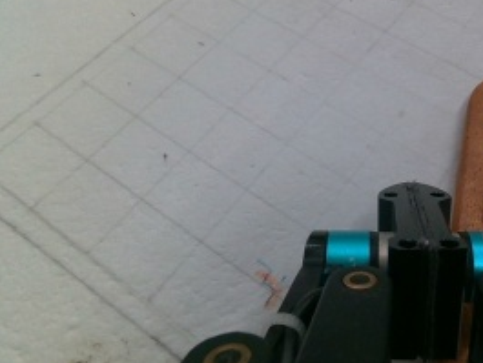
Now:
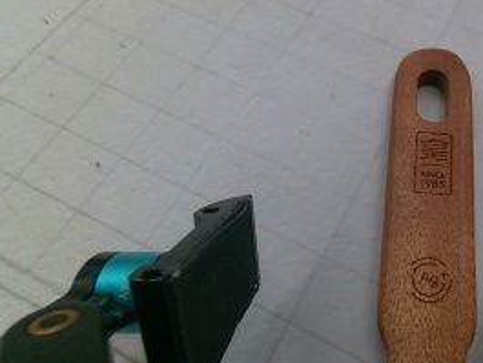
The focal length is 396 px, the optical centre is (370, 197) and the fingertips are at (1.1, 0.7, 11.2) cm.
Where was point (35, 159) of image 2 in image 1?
[107, 144]
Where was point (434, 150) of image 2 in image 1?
out of view
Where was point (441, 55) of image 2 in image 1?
out of view
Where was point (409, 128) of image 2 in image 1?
[481, 156]
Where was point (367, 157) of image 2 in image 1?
[432, 180]
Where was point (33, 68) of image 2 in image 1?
[116, 56]
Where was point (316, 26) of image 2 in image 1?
[390, 44]
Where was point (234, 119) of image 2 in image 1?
[301, 126]
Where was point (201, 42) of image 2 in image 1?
[276, 48]
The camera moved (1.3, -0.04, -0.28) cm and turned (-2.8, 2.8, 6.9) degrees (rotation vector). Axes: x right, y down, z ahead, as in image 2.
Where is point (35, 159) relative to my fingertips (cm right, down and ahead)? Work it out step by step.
In image 1: (107, 144)
Lens distortion: small
Corrected for the turn = (107, 144) rotated by (2.8, -2.8, -6.9) degrees = (71, 157)
Disparity in x = 71 − 35 = 36 px
Pixels from centre = 71 − 370 = -299 px
Depth = (focal length × move right − pixels from centre × move ahead) / disparity = (396 × 1.3 − (-299) × (-0.28)) / 36 = (514.8 − 83.72) / 36 = 431.08 / 36 = 12.0 cm
Right of the camera ≈ -10.3 cm
Down from the camera ≈ -1.2 cm
Offset = (right, down, depth) − fingertips = (-10.3, -1.2, 12.0) − (1.1, 0.7, 11.2) = (-11.4, -1.9, 0.8) cm
Between the fingers? no
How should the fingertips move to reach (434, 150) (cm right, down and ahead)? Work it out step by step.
In image 1: out of view, so can't triangulate
Depth ≈ 11.8 cm
Right of the camera = (x − centre x) × depth / focal length = (434 − 370) × 11.8 / 396 = 1.9 cm
Down from the camera = (y − centre y) × depth / focal length = (150 − 197) × 11.8 / 396 = -1.4 cm
Offset = (right, down, depth) − fingertips = (1.9, -1.4, 11.8) − (1.1, 0.7, 11.2) = (0.8, -2.1, 0.6) cm
Between the fingers? maybe
